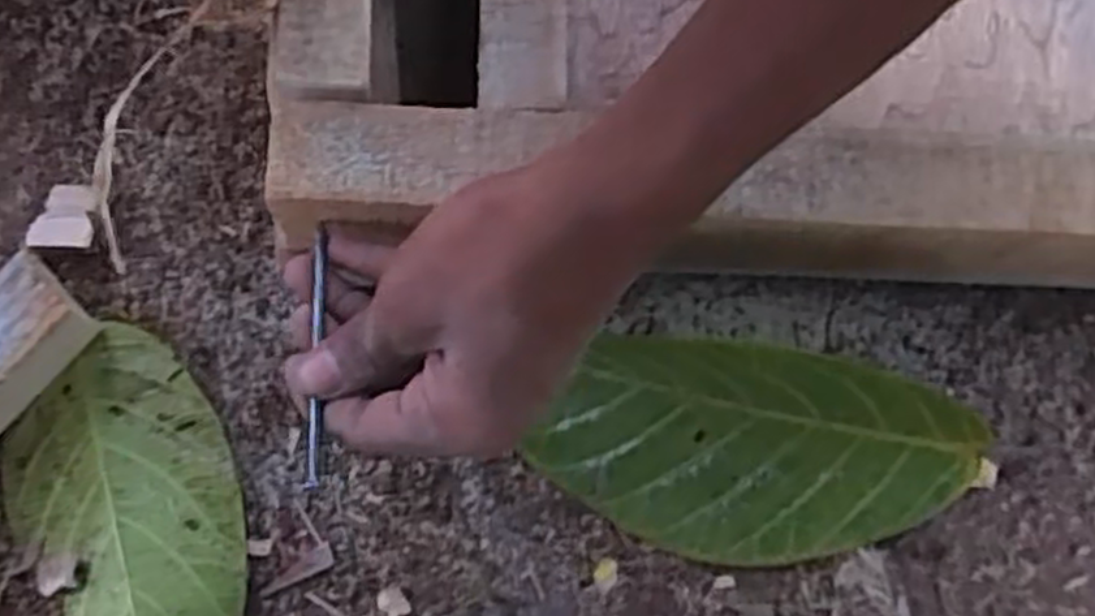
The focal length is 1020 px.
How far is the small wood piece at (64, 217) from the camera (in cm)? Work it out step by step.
Endpoints: (25, 234), (95, 234)
Real size ≈ 3.1 cm
Apparent size = 95 - 25 = 70 px
Distance from the camera = focal length · real size / apparent size = 1020 · 3.1 / 70 = 45.2 cm
